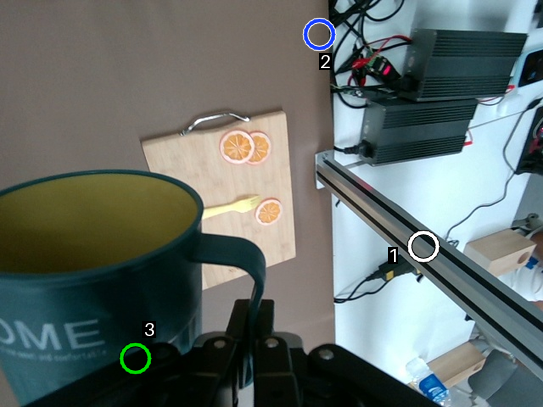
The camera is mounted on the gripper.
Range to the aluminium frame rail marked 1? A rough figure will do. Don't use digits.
forty-three centimetres

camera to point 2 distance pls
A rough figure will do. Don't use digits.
fifty-three centimetres

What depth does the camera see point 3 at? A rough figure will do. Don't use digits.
eleven centimetres

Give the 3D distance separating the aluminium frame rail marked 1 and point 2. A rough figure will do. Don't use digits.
thirty-seven centimetres

